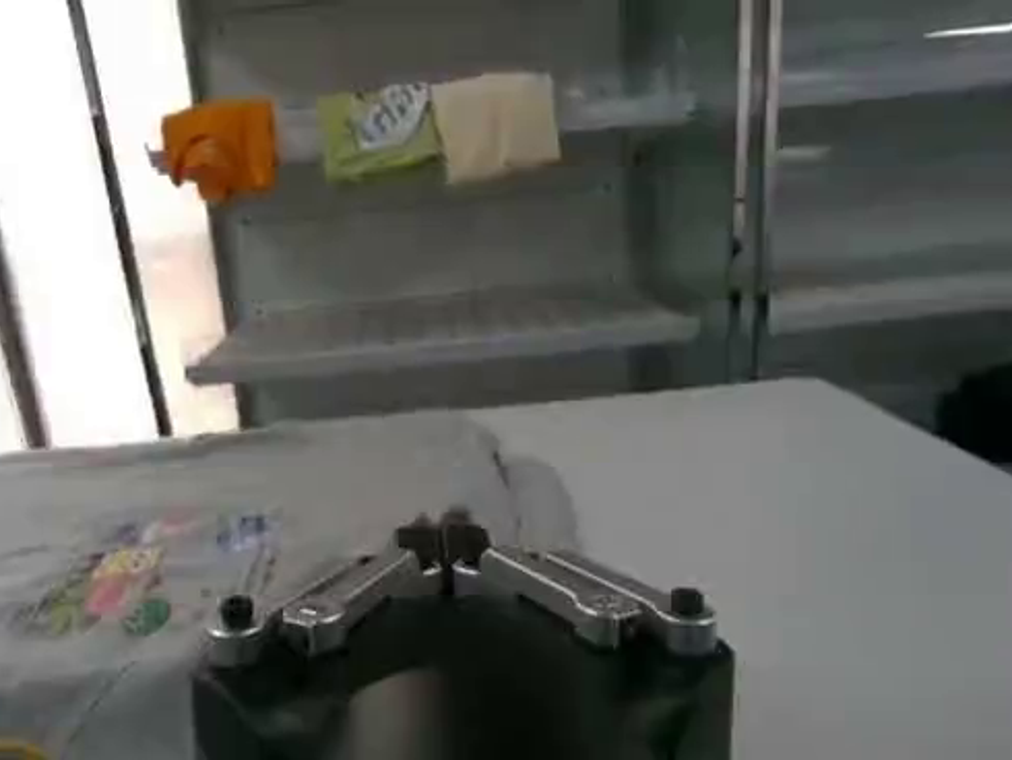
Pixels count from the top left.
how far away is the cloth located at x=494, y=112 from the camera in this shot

109.0 cm

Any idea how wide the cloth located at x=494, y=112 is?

18.4 cm

